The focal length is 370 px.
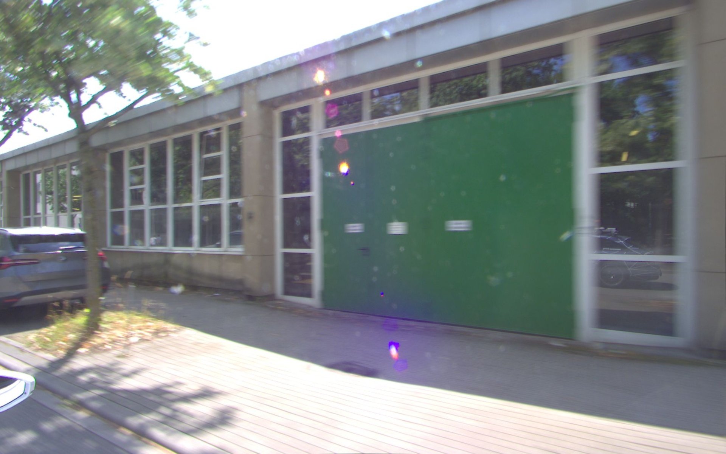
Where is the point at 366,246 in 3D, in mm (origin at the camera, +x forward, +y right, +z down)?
(7078, 70, 238)

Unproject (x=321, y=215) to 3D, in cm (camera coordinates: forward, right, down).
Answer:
(762, -85, -36)

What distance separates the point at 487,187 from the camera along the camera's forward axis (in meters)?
5.89

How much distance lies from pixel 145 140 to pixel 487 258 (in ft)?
34.3

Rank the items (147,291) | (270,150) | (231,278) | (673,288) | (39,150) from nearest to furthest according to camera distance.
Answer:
(673,288) < (270,150) < (231,278) < (147,291) < (39,150)

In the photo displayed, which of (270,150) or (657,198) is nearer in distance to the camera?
(657,198)

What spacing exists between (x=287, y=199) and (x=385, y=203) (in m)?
2.71

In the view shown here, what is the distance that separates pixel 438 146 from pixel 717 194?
141 inches

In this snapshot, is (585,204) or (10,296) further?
(10,296)

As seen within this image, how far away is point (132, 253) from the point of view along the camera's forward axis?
1126 centimetres

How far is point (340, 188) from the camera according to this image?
7.39 m

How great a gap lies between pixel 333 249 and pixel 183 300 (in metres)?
3.75

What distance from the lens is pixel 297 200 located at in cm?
892

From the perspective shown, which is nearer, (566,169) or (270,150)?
(566,169)

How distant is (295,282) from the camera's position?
8781mm

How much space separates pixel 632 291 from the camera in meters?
5.03

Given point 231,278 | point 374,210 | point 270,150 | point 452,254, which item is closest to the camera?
point 452,254

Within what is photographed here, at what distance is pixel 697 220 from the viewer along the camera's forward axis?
4506 mm

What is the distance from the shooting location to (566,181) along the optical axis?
531 centimetres

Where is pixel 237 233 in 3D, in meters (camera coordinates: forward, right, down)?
(9.06, -3.08, -0.01)

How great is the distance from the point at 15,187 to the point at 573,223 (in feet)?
69.2

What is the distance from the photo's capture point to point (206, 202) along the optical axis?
964 cm

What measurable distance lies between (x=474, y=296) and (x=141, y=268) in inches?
382
